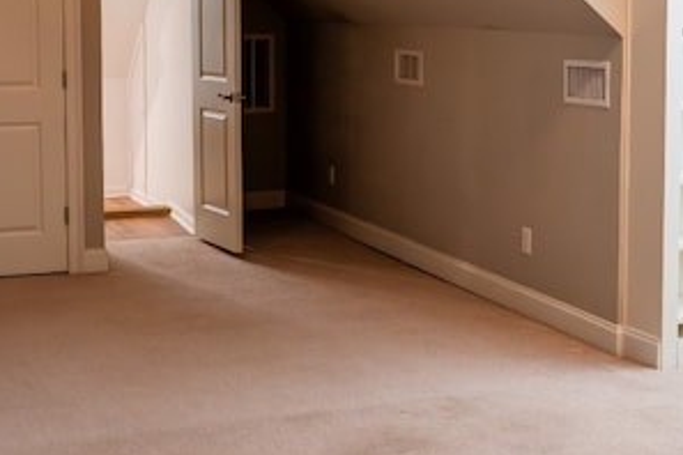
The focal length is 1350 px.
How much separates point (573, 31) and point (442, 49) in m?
1.51

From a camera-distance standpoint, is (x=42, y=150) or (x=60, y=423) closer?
(x=60, y=423)

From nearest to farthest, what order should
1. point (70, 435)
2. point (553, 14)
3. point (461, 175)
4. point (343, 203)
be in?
point (70, 435), point (553, 14), point (461, 175), point (343, 203)

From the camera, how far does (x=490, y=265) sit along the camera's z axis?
6840 mm

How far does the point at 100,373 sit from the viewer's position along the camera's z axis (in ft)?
18.5

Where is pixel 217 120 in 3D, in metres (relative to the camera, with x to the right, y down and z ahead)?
(-0.74, -0.64, 8.19)

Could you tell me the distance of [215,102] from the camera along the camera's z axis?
822cm

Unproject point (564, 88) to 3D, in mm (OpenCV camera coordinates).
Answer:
(1004, -626, 6022)

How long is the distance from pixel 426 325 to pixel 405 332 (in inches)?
6.2

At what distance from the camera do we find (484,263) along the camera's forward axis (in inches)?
272

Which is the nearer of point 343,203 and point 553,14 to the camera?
point 553,14

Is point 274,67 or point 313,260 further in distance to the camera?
point 274,67

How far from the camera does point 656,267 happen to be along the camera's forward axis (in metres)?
5.45

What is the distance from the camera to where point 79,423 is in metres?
4.98

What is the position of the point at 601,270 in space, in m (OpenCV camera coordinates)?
(1.13, 0.19, 5.83)

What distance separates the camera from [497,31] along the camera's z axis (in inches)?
261

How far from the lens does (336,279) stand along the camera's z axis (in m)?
7.37

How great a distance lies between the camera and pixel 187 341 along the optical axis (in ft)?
20.1

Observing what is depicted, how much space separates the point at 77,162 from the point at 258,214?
2.13m

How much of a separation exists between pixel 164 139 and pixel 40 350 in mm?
3999

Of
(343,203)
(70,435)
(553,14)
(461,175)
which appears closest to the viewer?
(70,435)

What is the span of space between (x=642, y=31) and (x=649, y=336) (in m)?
1.26

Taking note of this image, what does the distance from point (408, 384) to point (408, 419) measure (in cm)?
45
